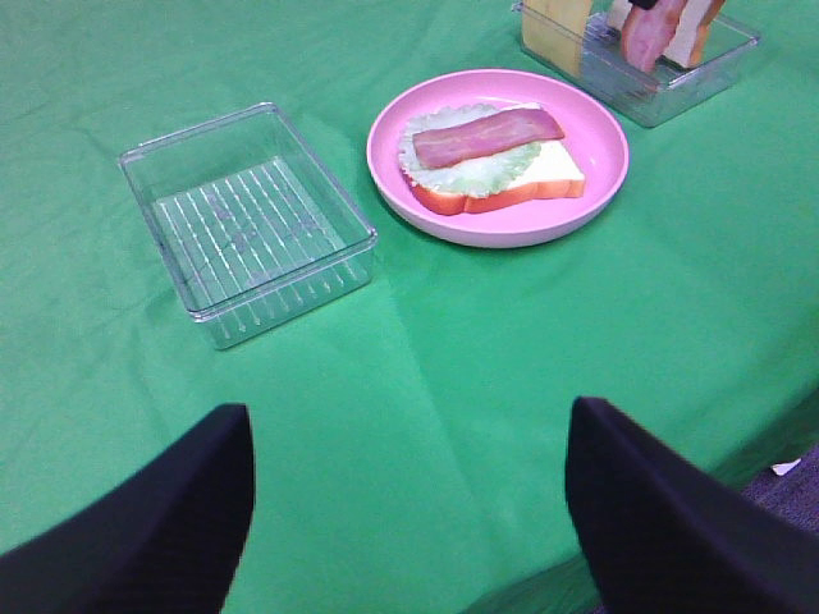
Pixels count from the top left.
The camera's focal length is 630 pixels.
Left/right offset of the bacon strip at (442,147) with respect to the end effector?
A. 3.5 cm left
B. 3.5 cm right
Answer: B.
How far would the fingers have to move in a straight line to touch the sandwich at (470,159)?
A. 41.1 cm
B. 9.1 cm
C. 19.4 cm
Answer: A.
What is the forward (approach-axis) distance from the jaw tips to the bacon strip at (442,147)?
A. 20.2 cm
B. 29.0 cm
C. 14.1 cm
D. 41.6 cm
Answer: D.
